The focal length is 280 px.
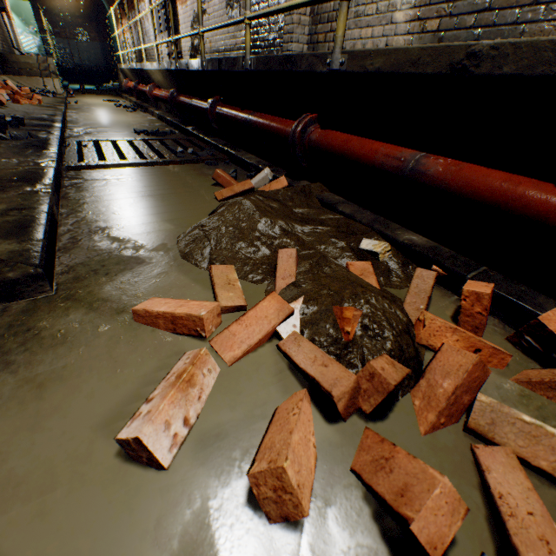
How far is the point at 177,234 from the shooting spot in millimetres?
1707

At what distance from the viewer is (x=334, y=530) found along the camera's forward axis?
2.00 feet

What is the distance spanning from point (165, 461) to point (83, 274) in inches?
39.8

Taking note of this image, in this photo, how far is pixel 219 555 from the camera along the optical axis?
1.86ft

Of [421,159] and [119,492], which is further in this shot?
[421,159]

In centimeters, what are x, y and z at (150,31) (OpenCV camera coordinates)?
(-460, -891, 1005)

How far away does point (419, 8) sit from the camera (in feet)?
8.21

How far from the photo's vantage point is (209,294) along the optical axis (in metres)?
1.25

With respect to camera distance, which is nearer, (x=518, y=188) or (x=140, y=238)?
(x=518, y=188)

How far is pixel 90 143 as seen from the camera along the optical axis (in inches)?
137

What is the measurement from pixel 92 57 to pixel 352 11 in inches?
967

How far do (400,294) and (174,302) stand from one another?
1032 mm

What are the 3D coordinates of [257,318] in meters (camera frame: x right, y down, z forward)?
(-0.08, 0.15, 1.03)

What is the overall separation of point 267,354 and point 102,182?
2331 millimetres

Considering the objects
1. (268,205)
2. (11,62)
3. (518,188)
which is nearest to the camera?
(518,188)

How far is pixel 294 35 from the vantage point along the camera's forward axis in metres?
3.64

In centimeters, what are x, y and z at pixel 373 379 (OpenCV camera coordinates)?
(27, 29, 79)

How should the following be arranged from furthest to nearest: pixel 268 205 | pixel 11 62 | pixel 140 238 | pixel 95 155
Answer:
pixel 11 62, pixel 95 155, pixel 268 205, pixel 140 238

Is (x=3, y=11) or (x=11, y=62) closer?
(x=11, y=62)

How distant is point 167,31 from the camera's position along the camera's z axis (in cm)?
761

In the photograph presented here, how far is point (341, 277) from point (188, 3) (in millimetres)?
8932

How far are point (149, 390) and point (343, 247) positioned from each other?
1180 millimetres

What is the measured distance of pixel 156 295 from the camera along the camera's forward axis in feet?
4.00
